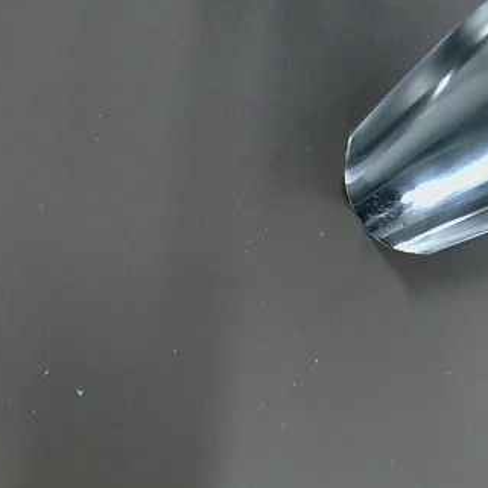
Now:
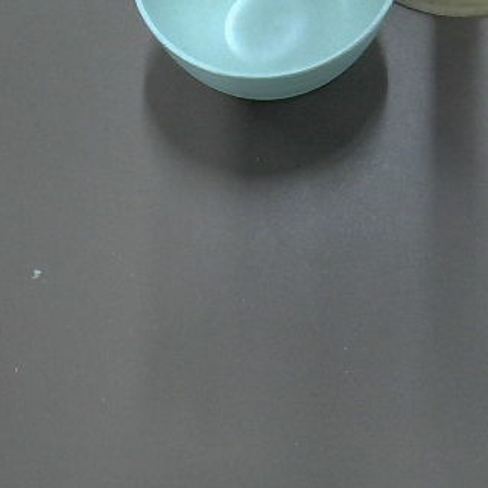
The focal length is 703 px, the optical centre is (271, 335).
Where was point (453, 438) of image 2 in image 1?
[194, 212]
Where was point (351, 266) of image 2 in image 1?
[114, 30]
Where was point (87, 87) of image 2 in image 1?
out of view
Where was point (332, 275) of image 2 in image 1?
[93, 37]
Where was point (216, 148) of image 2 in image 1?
out of view
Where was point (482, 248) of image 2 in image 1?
[249, 22]
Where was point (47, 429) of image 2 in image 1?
out of view
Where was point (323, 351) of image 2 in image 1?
[75, 116]
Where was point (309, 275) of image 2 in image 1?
[69, 35]
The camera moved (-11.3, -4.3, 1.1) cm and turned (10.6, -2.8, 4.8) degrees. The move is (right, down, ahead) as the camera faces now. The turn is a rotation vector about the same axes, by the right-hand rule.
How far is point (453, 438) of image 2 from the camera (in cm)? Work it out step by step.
In image 1: (194, 212)
Lens distortion: small
Without the rotation = (194, 212) rotated by (-10.6, 2.8, -4.8) degrees = (225, 349)
Shift in x = 225 - 453 = -228 px
Pixels from centre = 225 - 271 = -46 px
Depth = (focal length * move right - pixels from centre * move ahead) / shift = (703 * (-11.3) - (-46) * 1.1) / (-228) = (-7943.9 - (-50.6)) / (-228) = -7893.3 / (-228) = 34.6 cm
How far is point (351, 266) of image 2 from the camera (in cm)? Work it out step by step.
In image 1: (114, 30)
Lens distortion: small
Without the rotation = (114, 30) rotated by (-10.6, 2.8, -4.8) degrees = (140, 188)
Shift in x = 140 - 351 = -211 px
Pixels from centre = 140 - 271 = -131 px
Depth = (focal length * move right - pixels from centre * move ahead) / shift = (703 * (-11.3) - (-131) * 1.1) / (-211) = (-7943.9 - (-144.1)) / (-211) = -7799.8 / (-211) = 37.0 cm
